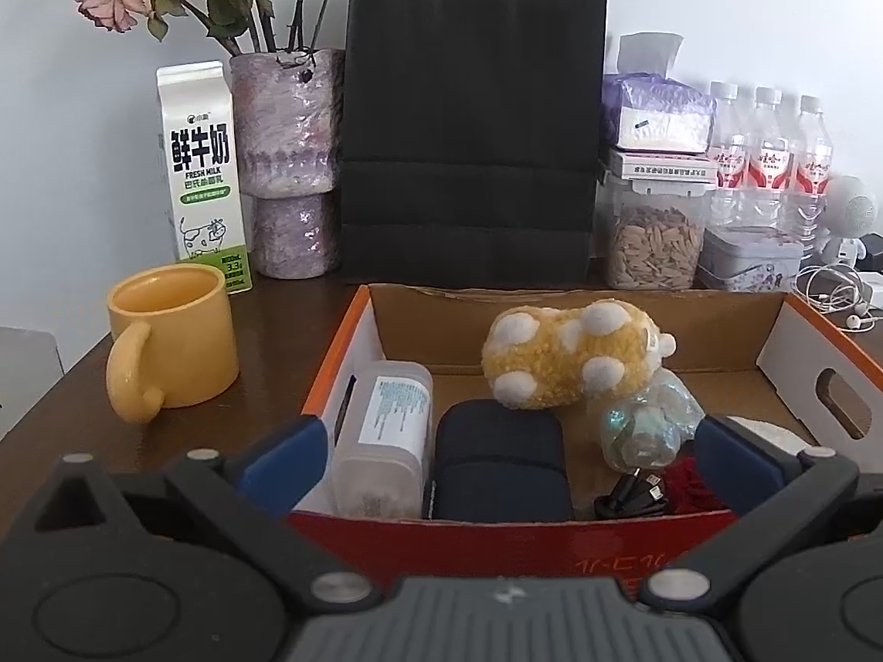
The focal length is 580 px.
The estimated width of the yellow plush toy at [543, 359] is 5.0 centimetres.
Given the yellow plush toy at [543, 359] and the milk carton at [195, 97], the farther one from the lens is the milk carton.
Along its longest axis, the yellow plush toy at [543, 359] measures 11.2 centimetres.
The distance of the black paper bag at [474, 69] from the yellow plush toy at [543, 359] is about 32.9 centimetres.
